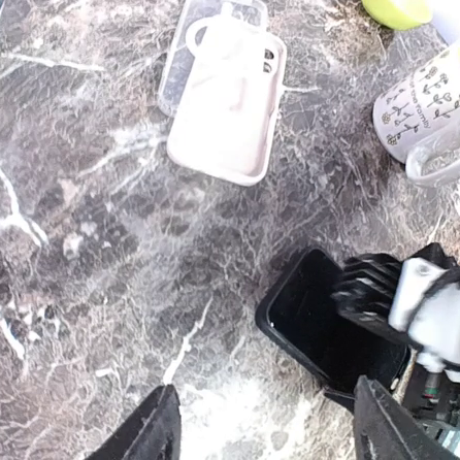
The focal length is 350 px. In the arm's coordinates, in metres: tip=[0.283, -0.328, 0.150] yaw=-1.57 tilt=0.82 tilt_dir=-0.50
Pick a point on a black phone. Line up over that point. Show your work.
Black phone: pixel (325, 321)
Going straight down, the gripper lands at: (169, 352)
Error right in the picture: about 0.110 m
Error up in the picture: about 0.019 m
Picture right, in the arm's axes = (cos(yaw), sin(yaw)) = (cos(-1.57), sin(-1.57)) = (0.001, -1.000)
Picture up, in the arm's axes = (-sin(yaw), cos(yaw)) = (1.000, 0.001)
Move = error right * picture right + error up * picture up = 0.110 * (0.001, -1.000) + 0.019 * (1.000, 0.001) = (0.019, -0.110) m
New position = tip + move = (0.283, -0.328) + (0.019, -0.110) = (0.302, -0.438) m
Length of the move = sqrt(0.019^2 + (-0.110)^2) = 0.112 m
Lined up before moving (within 0.02 m)? 0.112 >= 0.02, so no
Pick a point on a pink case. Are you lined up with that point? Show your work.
Pink case: pixel (228, 120)
Going straight down, the gripper lands at: (169, 352)
Error right in the picture: about 0.035 m
Error up in the picture: about 0.169 m
Picture right, in the arm's axes = (cos(yaw), sin(yaw)) = (cos(-1.57), sin(-1.57)) = (0.001, -1.000)
Picture up, in the arm's axes = (-sin(yaw), cos(yaw)) = (1.000, 0.001)
Move = error right * picture right + error up * picture up = 0.035 * (0.001, -1.000) + 0.169 * (1.000, 0.001) = (0.169, -0.035) m
New position = tip + move = (0.283, -0.328) + (0.169, -0.035) = (0.452, -0.363) m
Length of the move = sqrt(0.169^2 + (-0.035)^2) = 0.173 m
Lined up (within 0.02 m)? 0.173 >= 0.02, so no
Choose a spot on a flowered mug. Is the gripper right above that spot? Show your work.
Flowered mug: pixel (433, 105)
Going straight down, the gripper lands at: (169, 352)
Error right in the picture: about 0.193 m
Error up in the picture: about 0.189 m
Picture right, in the arm's axes = (cos(yaw), sin(yaw)) = (cos(-1.57), sin(-1.57)) = (0.001, -1.000)
Picture up, in the arm's axes = (-sin(yaw), cos(yaw)) = (1.000, 0.001)
Move = error right * picture right + error up * picture up = 0.193 * (0.001, -1.000) + 0.189 * (1.000, 0.001) = (0.189, -0.193) m
New position = tip + move = (0.283, -0.328) + (0.189, -0.193) = (0.472, -0.521) m
Length of the move = sqrt(0.189^2 + (-0.193)^2) = 0.270 m
Lined up (within 0.02 m)? 0.270 >= 0.02, so no
